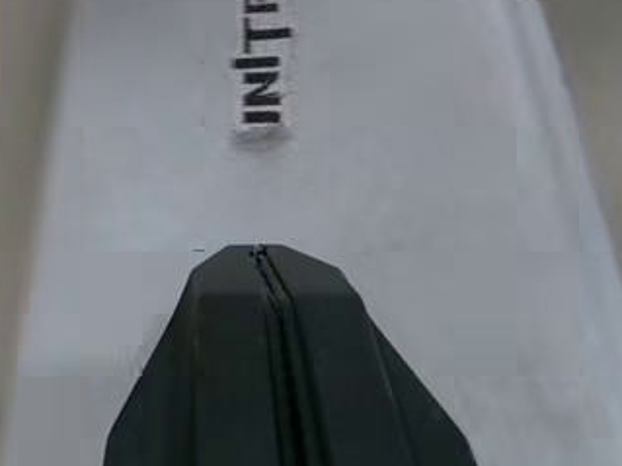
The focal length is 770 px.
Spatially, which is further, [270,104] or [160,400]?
[270,104]

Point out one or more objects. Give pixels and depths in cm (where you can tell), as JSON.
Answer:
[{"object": "lid", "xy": [361, 47]}, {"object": "dark lettering", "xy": [258, 47], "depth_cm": 11.9}]

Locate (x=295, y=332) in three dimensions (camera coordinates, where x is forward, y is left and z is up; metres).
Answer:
(0.071, 0.002, -0.009)

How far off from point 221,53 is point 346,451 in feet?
0.250

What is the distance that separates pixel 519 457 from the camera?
0.289 ft

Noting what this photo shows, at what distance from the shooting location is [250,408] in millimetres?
63

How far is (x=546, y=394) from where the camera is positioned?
0.302 ft

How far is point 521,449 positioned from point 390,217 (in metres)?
0.033

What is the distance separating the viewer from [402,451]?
6.4 cm

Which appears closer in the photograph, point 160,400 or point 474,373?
point 160,400

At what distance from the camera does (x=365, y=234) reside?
0.104 metres

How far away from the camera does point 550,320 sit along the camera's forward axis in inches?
3.82

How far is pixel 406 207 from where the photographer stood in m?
0.105

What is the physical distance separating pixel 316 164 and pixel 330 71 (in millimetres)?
16

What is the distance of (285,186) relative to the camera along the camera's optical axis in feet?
0.358

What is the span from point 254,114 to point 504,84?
36mm

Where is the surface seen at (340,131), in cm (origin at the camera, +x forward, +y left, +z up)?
(11.2, -0.4, 1.4)
